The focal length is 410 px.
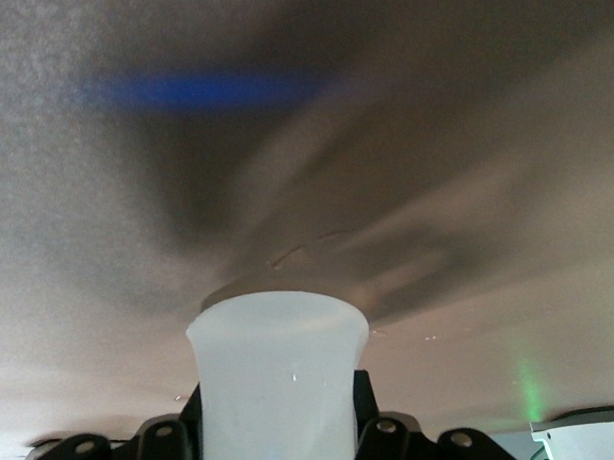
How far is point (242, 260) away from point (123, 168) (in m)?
0.043

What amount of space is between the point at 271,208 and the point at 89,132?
3.9cm

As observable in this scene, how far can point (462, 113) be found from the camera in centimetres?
7.2

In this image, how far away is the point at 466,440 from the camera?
0.103 m

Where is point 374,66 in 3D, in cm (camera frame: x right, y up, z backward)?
(1.0, 2.5, -6.3)

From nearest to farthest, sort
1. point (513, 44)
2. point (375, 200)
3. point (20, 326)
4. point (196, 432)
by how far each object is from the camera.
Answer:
point (513, 44), point (375, 200), point (196, 432), point (20, 326)

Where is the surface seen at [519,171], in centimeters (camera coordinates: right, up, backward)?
(4.5, 1.2, -8.6)

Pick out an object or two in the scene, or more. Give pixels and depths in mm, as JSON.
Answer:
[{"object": "sauce bottle", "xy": [277, 376], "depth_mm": 123}]

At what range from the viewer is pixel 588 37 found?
60 mm

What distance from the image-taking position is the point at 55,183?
8.5cm

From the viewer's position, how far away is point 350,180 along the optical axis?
0.087m

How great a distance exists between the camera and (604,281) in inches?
5.35

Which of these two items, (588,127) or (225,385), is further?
(225,385)

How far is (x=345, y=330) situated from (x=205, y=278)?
0.049 meters

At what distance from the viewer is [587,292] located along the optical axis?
144mm

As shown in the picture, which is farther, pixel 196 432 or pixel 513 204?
pixel 196 432

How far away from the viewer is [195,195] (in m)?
0.090
